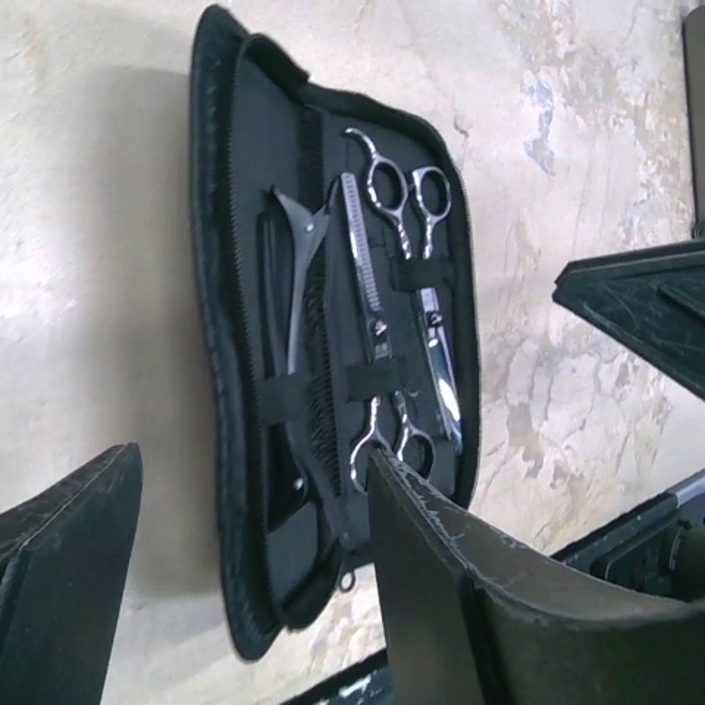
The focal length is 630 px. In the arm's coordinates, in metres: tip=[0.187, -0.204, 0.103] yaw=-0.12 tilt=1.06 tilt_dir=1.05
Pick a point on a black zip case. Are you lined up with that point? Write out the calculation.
Black zip case: pixel (320, 373)
Where the gripper would land, going straight down: (108, 444)
Error right in the picture: about 0.088 m
Error up in the picture: about 0.028 m
Picture right, in the arm's axes = (cos(yaw), sin(yaw)) = (cos(-0.12), sin(-0.12)) = (0.993, -0.120)
Picture up, in the arm's axes = (-sin(yaw), cos(yaw)) = (0.120, 0.993)
Move = error right * picture right + error up * picture up = 0.088 * (0.993, -0.120) + 0.028 * (0.120, 0.993) = (0.091, 0.017) m
Target = tip + move = (0.187, -0.204) + (0.091, 0.017) = (0.278, -0.187) m
Distance to move = sqrt(0.091^2 + 0.017^2) = 0.093 m
Lined up (within 0.02 m)? 0.093 >= 0.02, so no
